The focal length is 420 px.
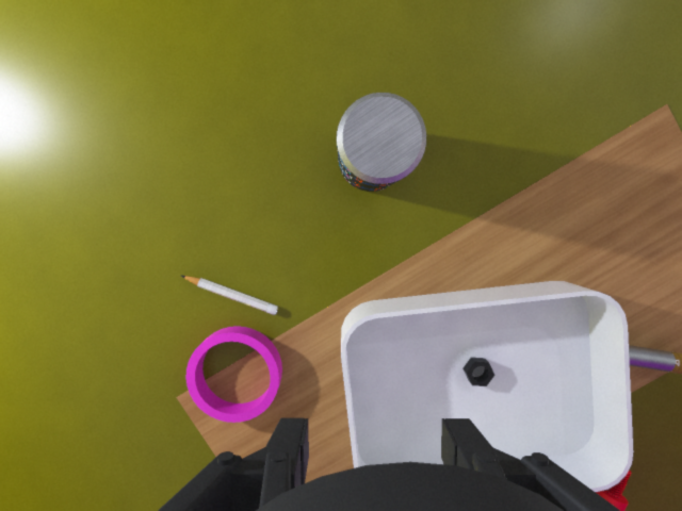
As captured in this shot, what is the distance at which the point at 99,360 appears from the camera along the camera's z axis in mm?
451

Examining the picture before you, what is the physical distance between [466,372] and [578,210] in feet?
0.660

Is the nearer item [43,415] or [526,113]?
[526,113]

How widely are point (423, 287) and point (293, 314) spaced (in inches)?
5.47

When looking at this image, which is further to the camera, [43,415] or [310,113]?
[43,415]

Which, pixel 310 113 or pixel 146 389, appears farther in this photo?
pixel 146 389

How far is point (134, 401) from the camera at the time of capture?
0.455 metres

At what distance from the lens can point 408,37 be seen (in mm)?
417

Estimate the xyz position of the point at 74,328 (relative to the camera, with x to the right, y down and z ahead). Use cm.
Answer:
(-28.2, 7.7, 44.7)

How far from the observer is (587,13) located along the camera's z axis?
414 millimetres

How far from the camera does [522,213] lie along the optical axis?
432mm

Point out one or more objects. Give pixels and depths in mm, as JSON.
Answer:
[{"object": "bin", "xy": [531, 389], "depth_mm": 448}, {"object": "nut", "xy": [482, 378], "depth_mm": 439}, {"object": "battery", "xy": [655, 359], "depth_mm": 426}, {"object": "pencil", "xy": [232, 294], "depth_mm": 434}, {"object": "bolt", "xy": [615, 493], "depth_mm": 441}, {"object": "can", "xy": [379, 141], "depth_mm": 307}]

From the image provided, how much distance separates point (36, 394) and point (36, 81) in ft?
1.069

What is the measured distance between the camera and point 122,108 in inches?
16.71

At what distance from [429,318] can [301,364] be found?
14.4 cm

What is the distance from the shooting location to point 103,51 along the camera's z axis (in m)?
0.419

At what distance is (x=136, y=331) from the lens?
17.62 inches

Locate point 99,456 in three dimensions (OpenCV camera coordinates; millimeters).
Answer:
(-263, 219, 462)
